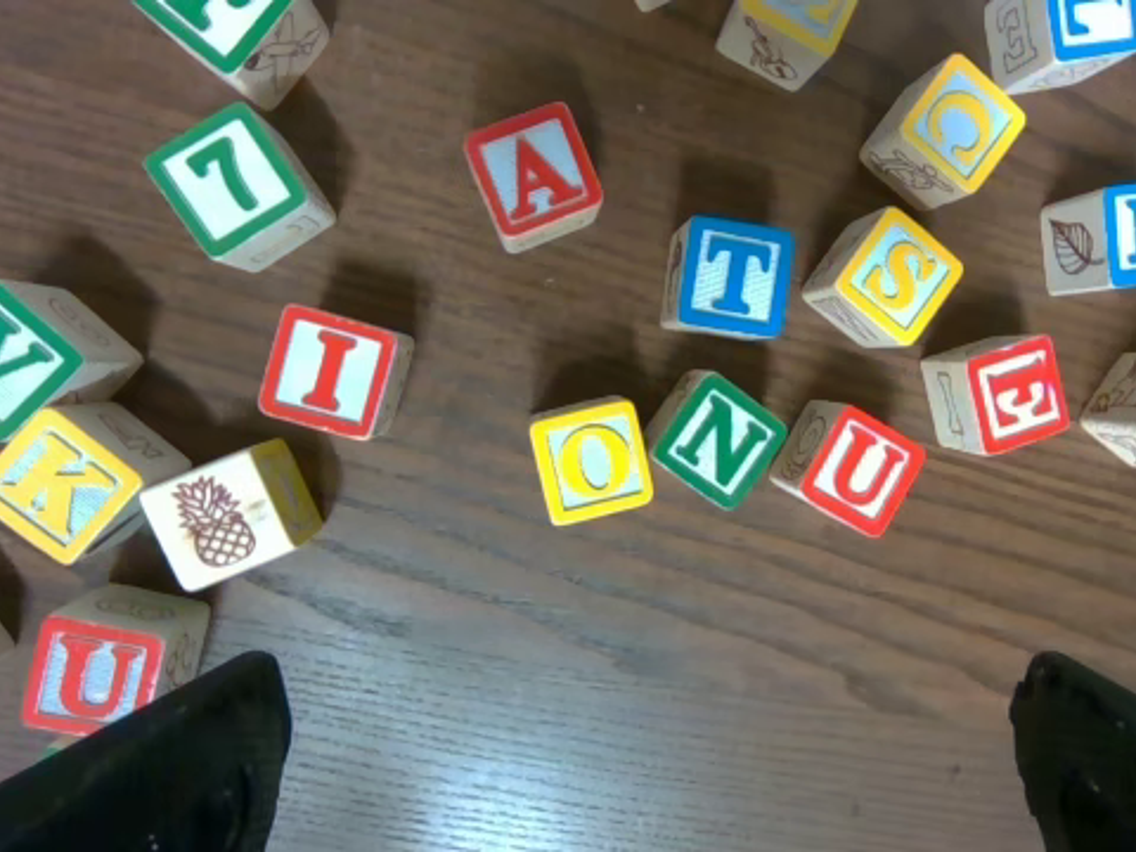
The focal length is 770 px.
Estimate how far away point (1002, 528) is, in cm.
26.5
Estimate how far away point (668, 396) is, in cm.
24.4
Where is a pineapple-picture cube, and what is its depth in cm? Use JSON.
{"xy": [230, 512], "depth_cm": 19.9}
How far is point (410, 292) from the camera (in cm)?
23.0
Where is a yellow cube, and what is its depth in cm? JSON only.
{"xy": [879, 287], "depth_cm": 22.0}
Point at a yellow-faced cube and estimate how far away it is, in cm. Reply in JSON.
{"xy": [588, 436], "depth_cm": 21.1}
